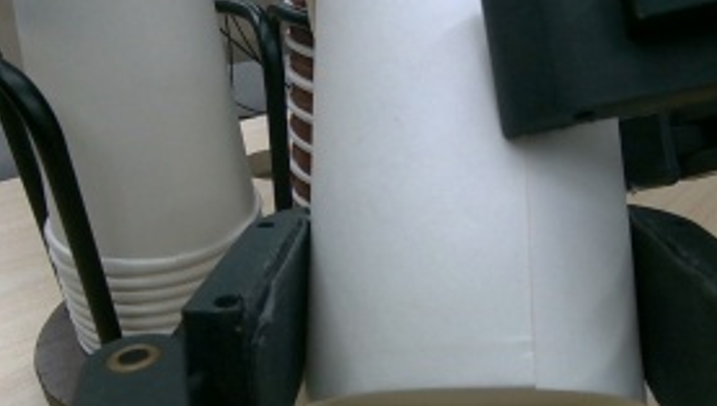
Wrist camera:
Operator: Along the viewing direction, how far away is point column 143, row 272? Report lengths in metres.
Robot: 0.191
Operator: Guess how far point column 195, row 171 is from the lens. Report lengths in metres.
Robot: 0.188
Operator: Straight-line distance, point column 518, row 381 to point column 32, row 316? Report lengths in metres.
Robot: 0.254
Operator: Of point column 32, row 316 and point column 81, row 138, which lies nearer to the camera?
Robot: point column 81, row 138
